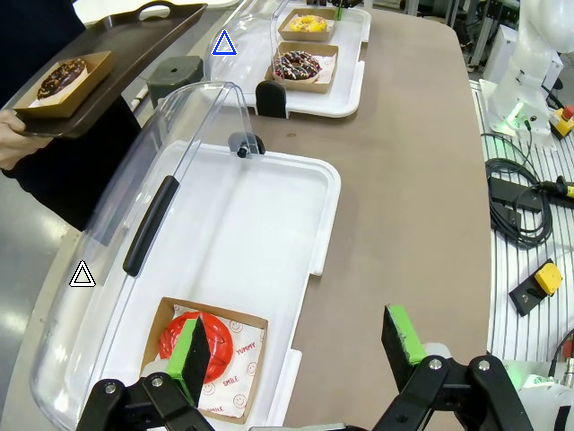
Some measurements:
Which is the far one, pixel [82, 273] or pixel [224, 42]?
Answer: pixel [224, 42]
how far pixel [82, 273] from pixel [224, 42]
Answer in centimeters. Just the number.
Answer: 44.1
